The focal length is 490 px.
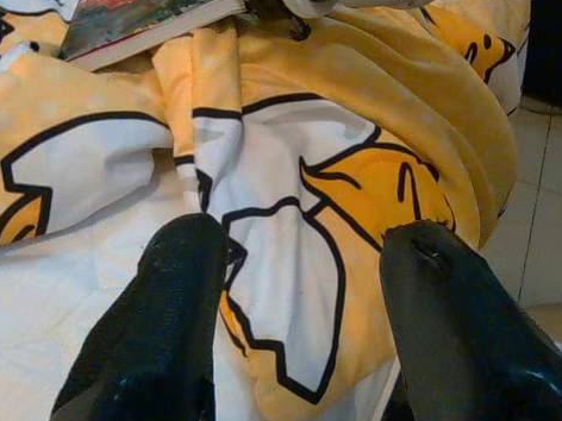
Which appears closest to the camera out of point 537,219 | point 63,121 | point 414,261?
point 414,261

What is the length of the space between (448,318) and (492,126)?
395mm

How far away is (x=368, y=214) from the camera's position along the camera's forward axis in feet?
1.08

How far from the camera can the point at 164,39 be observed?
0.32m

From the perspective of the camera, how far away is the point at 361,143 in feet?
1.16

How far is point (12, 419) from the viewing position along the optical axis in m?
0.24

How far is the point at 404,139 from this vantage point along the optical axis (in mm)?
374

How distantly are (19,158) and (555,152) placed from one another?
3.673 ft

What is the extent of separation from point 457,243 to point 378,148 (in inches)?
10.97

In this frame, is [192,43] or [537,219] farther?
[537,219]

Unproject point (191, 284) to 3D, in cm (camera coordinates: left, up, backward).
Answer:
(1.4, -1.1, -7.4)

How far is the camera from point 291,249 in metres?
0.30

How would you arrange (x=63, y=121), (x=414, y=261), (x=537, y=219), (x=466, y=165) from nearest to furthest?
(x=414, y=261), (x=63, y=121), (x=466, y=165), (x=537, y=219)

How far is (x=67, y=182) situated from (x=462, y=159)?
0.31 meters

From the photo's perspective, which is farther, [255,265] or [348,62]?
[348,62]

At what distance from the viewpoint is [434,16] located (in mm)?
407

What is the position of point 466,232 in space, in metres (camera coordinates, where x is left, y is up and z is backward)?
(-0.160, -0.019, -0.424)

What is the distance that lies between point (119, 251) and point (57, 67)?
118 millimetres

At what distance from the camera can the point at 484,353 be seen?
0.211ft

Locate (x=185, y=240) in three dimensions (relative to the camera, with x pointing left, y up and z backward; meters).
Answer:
(0.017, -0.005, -0.086)

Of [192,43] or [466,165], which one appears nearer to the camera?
[192,43]

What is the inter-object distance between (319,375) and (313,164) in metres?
0.14

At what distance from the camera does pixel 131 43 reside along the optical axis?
1.031 ft
